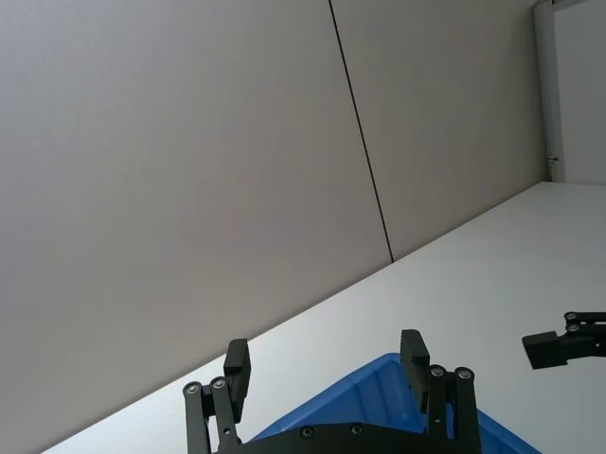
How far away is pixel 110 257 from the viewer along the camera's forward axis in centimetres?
46.5

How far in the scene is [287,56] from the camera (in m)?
0.534

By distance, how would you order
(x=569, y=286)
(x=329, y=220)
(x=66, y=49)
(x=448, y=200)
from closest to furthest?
(x=66, y=49)
(x=569, y=286)
(x=329, y=220)
(x=448, y=200)

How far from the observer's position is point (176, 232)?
0.498 meters

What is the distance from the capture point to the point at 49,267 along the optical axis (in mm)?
436

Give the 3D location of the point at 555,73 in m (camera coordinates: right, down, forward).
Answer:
(0.485, -0.286, 0.714)

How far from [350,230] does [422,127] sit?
0.228 m

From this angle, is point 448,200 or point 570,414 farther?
point 448,200

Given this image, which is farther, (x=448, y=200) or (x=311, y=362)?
(x=448, y=200)

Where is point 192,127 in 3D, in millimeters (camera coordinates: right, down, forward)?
(-147, -124, 489)

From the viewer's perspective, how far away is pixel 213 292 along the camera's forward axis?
533 millimetres

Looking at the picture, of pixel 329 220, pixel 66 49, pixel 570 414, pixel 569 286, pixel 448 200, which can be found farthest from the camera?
pixel 448 200

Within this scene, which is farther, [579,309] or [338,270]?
[338,270]

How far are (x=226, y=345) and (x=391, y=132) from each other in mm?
433

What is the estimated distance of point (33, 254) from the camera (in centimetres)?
42.7

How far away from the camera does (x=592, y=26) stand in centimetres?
63.9

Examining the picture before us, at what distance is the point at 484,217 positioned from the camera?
734 mm

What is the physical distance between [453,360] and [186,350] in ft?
1.155

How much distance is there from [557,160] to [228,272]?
0.711m

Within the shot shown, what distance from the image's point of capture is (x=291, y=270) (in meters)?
0.585

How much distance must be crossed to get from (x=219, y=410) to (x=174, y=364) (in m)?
0.423

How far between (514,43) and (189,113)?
0.646 metres

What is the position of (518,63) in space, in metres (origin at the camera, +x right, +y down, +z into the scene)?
(0.427, -0.315, 0.738)
